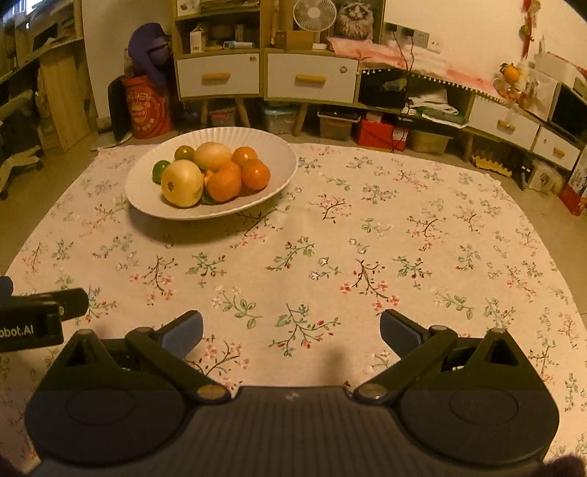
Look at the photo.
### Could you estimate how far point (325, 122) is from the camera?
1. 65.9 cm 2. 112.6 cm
2

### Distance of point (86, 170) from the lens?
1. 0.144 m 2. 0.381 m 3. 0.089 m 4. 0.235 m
2

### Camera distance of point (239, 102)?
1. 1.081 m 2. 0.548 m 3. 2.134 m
1

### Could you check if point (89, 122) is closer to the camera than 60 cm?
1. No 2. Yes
1

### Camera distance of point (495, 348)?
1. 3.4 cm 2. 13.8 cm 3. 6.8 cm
3

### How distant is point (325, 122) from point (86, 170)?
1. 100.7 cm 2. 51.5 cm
1

